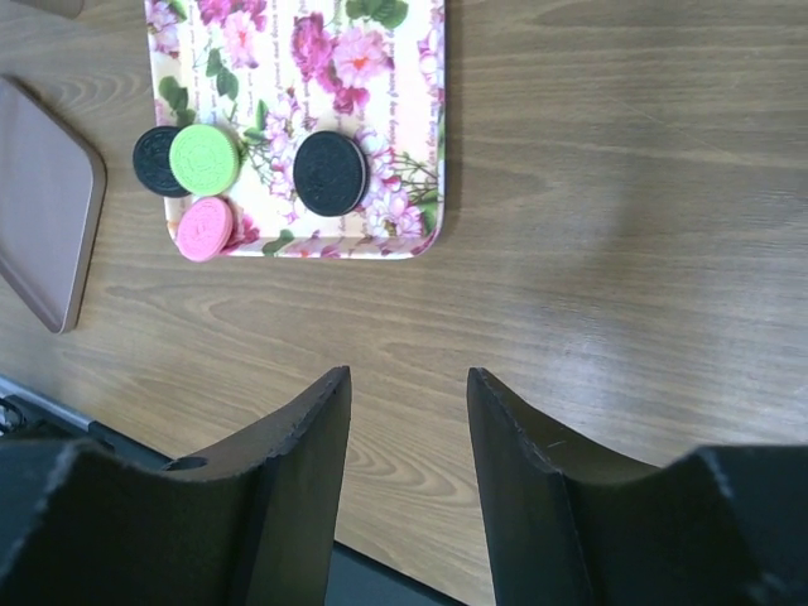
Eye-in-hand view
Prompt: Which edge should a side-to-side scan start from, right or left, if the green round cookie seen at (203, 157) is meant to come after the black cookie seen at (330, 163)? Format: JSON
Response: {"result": "right"}

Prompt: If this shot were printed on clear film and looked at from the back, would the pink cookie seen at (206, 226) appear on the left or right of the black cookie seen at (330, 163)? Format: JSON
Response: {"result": "right"}

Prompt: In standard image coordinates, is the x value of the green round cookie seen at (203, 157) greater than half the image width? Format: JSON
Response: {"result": "no"}

